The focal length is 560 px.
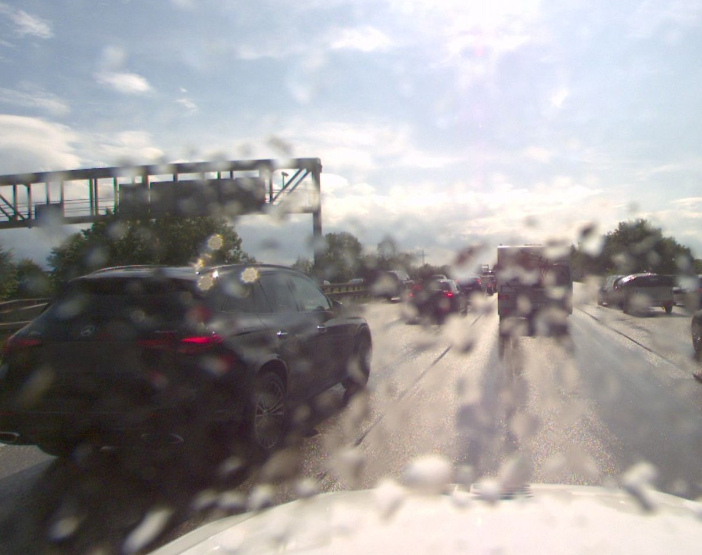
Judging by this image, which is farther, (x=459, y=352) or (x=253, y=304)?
(x=459, y=352)

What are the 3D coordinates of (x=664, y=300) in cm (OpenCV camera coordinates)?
(1104, 82, 1796)

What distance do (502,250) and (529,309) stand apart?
1.85m

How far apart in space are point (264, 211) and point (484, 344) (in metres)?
22.2

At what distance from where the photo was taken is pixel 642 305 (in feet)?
59.6

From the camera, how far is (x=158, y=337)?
4102mm

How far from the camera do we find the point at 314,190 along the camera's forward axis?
31763 millimetres

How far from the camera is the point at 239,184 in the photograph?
34.1m

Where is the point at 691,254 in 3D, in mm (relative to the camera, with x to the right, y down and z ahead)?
(46645, -3062, 69215)

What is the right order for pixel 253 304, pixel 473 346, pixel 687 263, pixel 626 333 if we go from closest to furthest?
pixel 253 304 < pixel 473 346 < pixel 626 333 < pixel 687 263

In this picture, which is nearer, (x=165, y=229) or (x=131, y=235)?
(x=131, y=235)

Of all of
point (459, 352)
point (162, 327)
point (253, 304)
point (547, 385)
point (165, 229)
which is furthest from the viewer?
point (165, 229)

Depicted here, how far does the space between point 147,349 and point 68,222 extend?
114 feet

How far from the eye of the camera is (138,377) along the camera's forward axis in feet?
13.6

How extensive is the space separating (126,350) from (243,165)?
29647 mm

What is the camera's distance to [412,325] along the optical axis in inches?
693

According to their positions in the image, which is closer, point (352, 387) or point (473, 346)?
point (352, 387)

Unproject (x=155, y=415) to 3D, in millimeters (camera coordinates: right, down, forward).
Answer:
(-1187, 873, 3993)

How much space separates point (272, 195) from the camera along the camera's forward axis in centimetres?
3328

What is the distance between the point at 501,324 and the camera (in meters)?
16.9

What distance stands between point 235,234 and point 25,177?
28.2 m

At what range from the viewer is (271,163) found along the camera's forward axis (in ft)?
106

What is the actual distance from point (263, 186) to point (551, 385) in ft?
88.0
